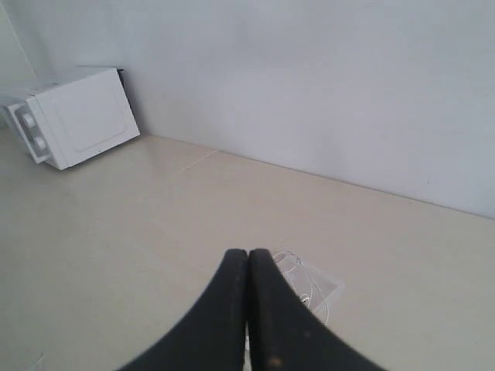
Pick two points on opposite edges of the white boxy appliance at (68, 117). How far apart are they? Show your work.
Real size ~ 26.1 cm
Edge pixels: (57, 81), (82, 161)
Size in pixels = sqrt((82 - 57)**2 + (161 - 81)**2) = 84 px
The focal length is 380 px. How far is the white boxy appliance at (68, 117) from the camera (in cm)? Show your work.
Distance = focal length * real size / size in pixels = 380 * 26.1 / 84 = 118.1 cm
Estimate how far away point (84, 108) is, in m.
1.236
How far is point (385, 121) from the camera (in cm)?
72.3
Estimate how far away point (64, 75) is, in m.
1.381
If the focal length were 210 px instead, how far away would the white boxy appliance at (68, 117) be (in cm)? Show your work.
Distance = focal length * real size / size in pixels = 210 * 26.1 / 84 = 65.2 cm
